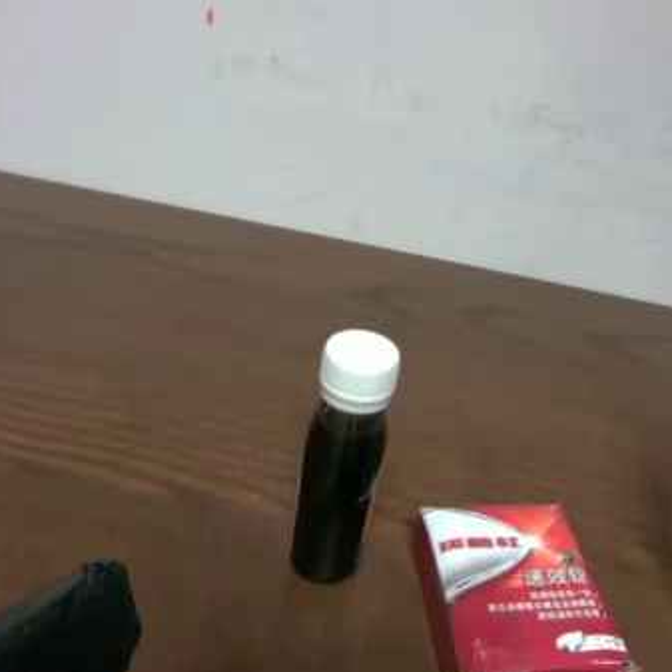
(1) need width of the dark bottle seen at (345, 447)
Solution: 2.9 centimetres.
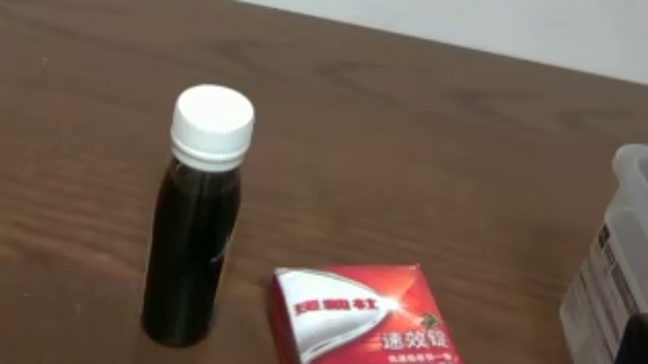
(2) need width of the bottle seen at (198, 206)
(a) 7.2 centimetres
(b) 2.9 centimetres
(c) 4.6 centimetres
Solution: b
